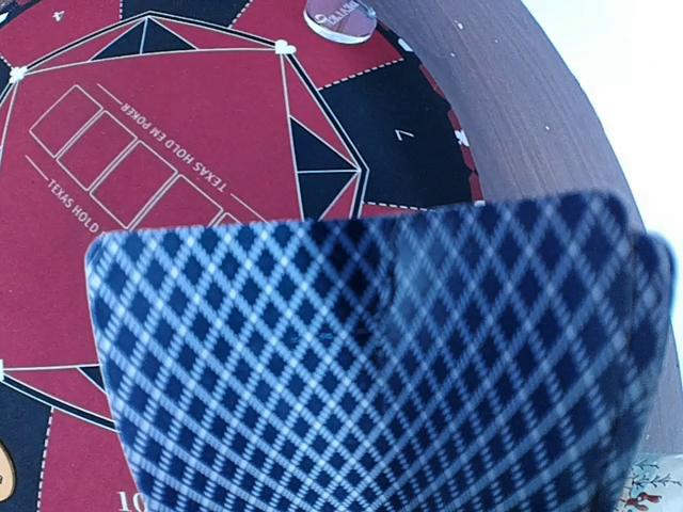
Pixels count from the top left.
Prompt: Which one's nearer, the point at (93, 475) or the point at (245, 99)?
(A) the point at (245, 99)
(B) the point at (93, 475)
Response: B

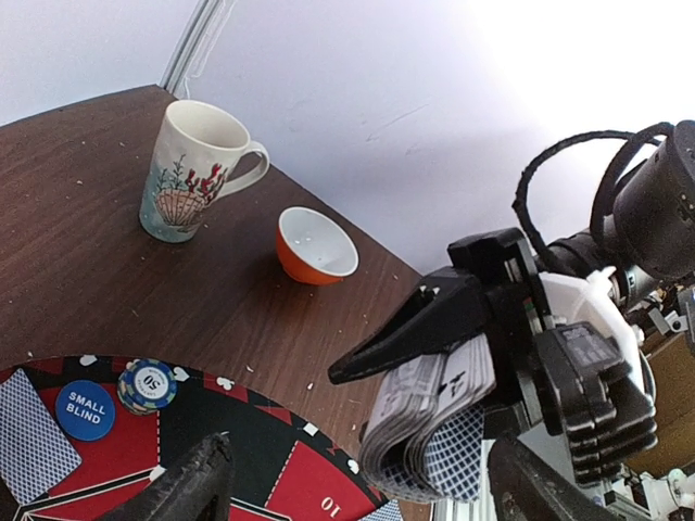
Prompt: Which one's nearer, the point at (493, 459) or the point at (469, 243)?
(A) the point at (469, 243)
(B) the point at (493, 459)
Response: B

